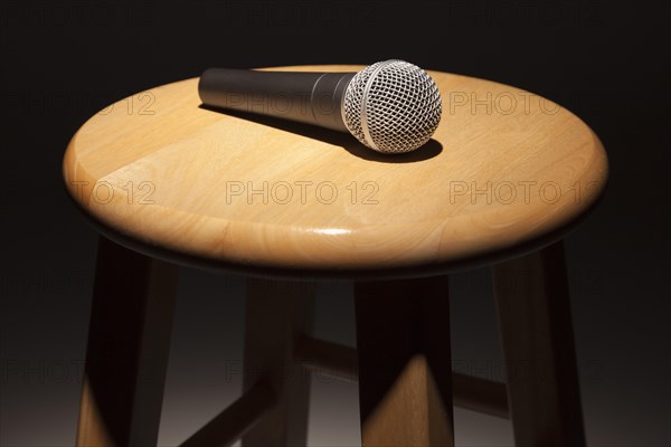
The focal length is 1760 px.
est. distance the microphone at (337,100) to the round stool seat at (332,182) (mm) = 66
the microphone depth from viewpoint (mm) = 956
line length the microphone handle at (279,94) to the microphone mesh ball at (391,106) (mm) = 102
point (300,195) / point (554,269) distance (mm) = 173
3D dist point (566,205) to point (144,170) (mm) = 222
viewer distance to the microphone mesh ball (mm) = 923
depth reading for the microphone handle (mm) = 1003
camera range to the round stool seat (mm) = 910
